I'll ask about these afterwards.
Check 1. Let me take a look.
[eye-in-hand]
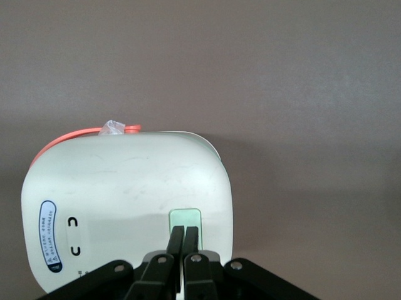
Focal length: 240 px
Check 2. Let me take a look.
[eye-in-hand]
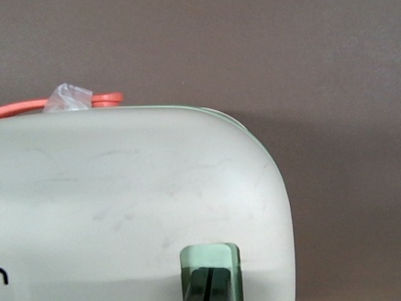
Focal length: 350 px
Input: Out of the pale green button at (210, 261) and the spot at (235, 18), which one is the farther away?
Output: spot at (235, 18)
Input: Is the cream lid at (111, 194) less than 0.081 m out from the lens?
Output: Nope.
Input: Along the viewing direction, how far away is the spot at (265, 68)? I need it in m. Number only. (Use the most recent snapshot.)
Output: 0.314
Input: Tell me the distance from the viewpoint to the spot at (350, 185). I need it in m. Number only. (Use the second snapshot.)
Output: 0.320
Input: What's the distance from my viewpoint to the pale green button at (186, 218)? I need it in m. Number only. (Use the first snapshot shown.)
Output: 0.193
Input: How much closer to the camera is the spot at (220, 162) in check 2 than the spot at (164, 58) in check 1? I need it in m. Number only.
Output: 0.208
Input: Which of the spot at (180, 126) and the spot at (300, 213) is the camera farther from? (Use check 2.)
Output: spot at (300, 213)
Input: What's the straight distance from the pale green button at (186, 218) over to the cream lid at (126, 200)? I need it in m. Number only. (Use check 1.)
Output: 0.050
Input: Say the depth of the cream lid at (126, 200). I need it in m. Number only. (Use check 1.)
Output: 0.191
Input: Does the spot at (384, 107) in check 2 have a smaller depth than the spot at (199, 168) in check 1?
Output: Nope.
